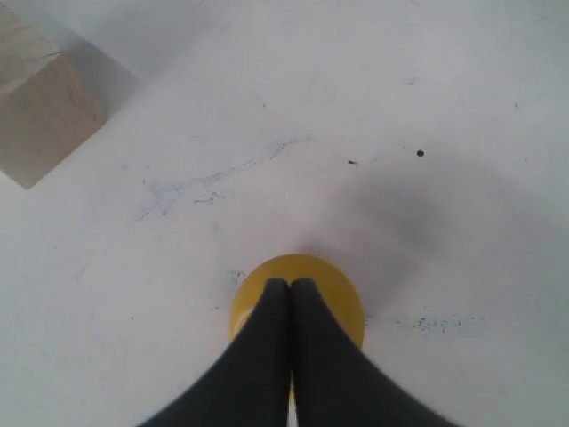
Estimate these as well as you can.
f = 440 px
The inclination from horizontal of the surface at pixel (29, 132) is 89 degrees.
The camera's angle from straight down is 23 degrees.
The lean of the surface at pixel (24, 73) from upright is 89 degrees.
